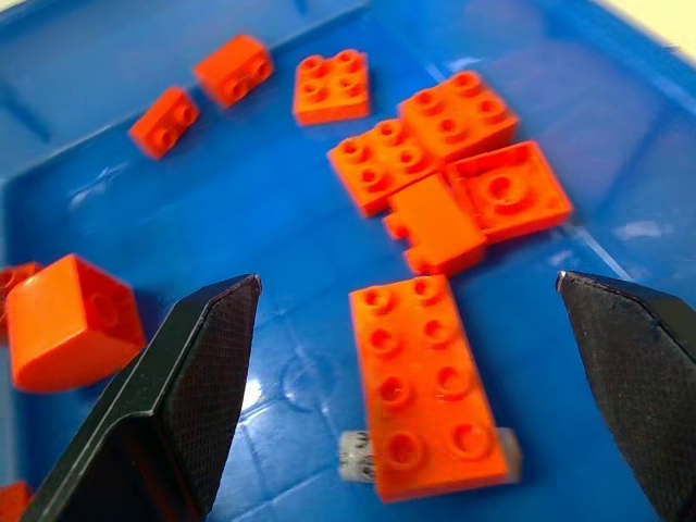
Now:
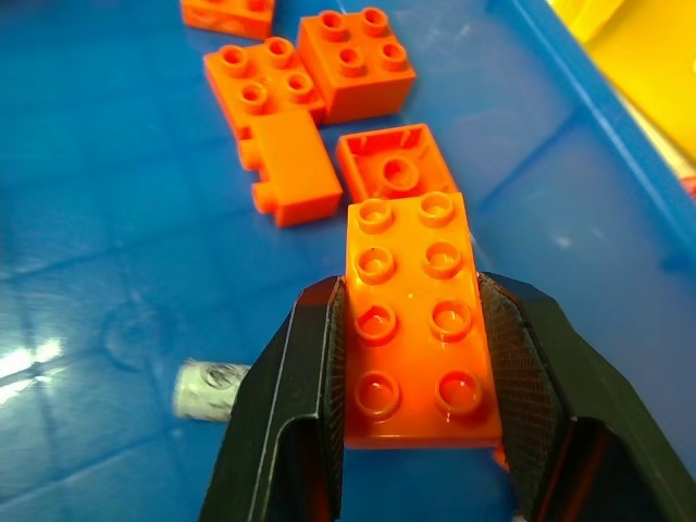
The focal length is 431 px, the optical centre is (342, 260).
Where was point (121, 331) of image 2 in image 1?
[293, 380]
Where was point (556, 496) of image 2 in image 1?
on the gripper
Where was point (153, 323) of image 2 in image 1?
[316, 371]
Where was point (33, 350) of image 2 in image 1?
hidden
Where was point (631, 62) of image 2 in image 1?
out of view
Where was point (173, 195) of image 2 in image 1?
[315, 264]
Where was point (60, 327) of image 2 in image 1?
[250, 382]
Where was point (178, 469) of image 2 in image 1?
[353, 490]
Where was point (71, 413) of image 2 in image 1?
[268, 448]
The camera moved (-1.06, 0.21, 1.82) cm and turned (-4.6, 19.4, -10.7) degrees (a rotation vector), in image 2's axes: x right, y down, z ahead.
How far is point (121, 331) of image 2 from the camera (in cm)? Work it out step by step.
In image 1: (293, 380)
Lens distortion: small
Without the rotation = (293, 380) rotated by (4.6, -19.4, 10.7) degrees = (115, 328)
Shift in x = 115 - 121 = -6 px, too small to triangulate
Estimated depth ~ 11.4 cm
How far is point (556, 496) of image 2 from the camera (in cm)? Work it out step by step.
In image 1: it moves with the camera, so can't triangulate
Estimated depth ~ 6.3 cm
